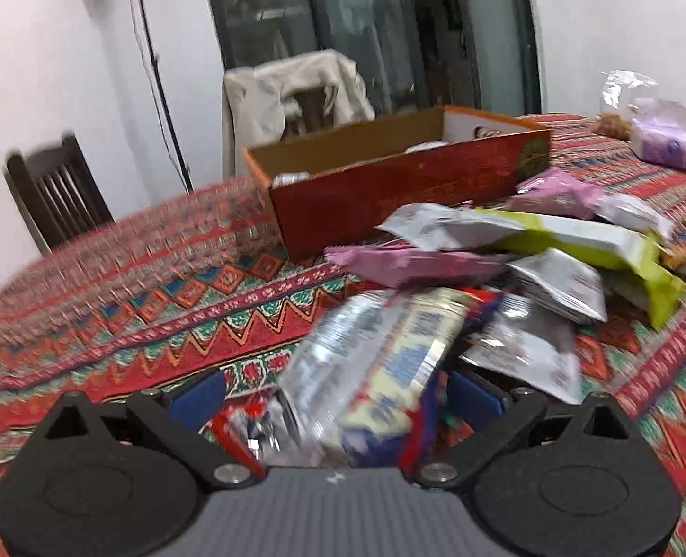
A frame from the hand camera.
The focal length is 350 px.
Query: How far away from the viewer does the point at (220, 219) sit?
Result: It's about 16.4 in away.
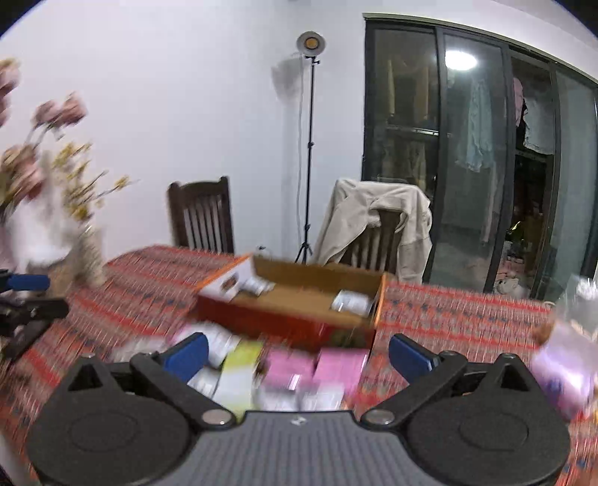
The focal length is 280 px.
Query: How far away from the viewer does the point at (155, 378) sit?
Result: It's about 2.7 in away.
